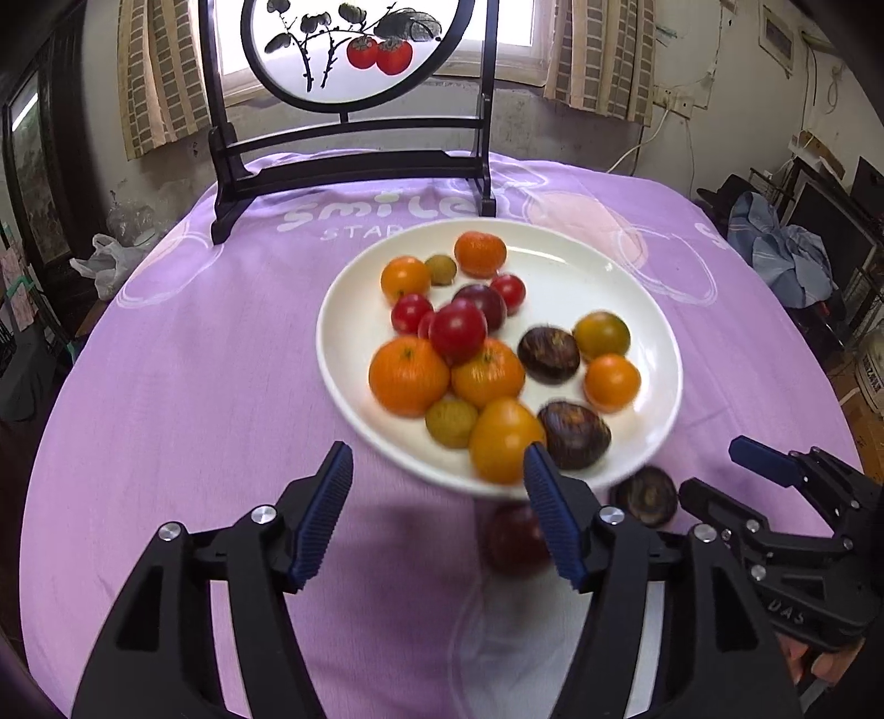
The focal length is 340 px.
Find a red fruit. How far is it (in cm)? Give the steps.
Location: (458, 328)
Edges: (435, 351), (480, 311)
Size in the image = √((480 − 435)² + (351 − 311)²) = 60 px
Actual size ≈ 3.2 cm
Distance = focal length × actual size ÷ size in the image = 340 × 3.2 ÷ 60 = 18.1 cm
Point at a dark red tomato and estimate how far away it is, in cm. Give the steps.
Location: (409, 308)
Edges: (396, 331), (422, 296)
Size in the image = √((422 − 396)² + (331 − 296)²) = 44 px
Actual size ≈ 2.9 cm
Distance = focal length × actual size ÷ size in the image = 340 × 2.9 ÷ 44 = 22.4 cm
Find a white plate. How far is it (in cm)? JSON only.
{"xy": [569, 278], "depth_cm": 28.2}
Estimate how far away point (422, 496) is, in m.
0.17
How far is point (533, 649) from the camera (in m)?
0.12
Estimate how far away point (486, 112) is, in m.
0.31
